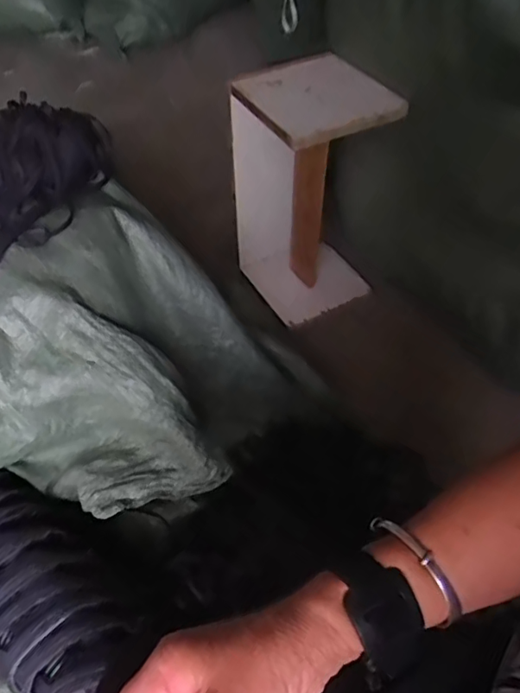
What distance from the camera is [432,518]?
0.985 ft

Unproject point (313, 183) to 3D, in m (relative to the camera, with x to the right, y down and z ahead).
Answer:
(0.103, -0.311, 1.013)

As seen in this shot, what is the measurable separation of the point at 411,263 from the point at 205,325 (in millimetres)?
614

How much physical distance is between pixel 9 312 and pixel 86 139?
11.37 inches

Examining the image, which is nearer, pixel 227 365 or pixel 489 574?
pixel 489 574

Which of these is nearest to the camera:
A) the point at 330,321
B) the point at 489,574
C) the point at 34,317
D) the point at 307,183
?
the point at 489,574

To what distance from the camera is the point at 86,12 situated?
76.55 inches

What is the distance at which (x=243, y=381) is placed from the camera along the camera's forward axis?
88.6 cm

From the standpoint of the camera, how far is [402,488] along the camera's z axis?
0.826 meters

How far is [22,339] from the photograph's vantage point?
635 millimetres

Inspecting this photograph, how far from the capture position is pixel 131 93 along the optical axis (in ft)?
6.139

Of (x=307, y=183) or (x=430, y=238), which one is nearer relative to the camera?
(x=307, y=183)

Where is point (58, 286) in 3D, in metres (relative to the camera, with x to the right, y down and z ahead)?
(-0.250, -0.074, 0.656)

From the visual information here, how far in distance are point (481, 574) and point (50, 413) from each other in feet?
1.791

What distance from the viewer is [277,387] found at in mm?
896

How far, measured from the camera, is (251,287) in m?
1.152

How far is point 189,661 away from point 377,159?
1.021 m

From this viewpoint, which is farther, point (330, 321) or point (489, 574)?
point (330, 321)

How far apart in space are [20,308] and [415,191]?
0.797 metres

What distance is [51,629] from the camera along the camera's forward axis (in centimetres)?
56.9

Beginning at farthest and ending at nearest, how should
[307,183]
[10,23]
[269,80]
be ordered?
[10,23] → [307,183] → [269,80]

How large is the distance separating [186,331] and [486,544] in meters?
0.620

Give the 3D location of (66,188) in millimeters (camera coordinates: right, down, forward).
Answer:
(-263, -214, 720)
